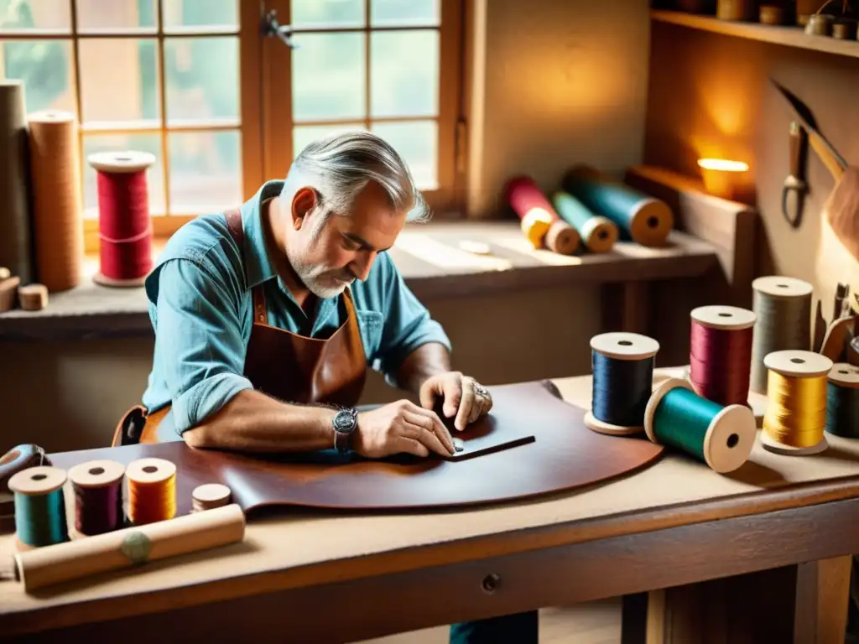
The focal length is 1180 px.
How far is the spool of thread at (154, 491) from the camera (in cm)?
237.3
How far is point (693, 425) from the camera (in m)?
2.71
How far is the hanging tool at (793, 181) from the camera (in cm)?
387.3
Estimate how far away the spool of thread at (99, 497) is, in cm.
233.8
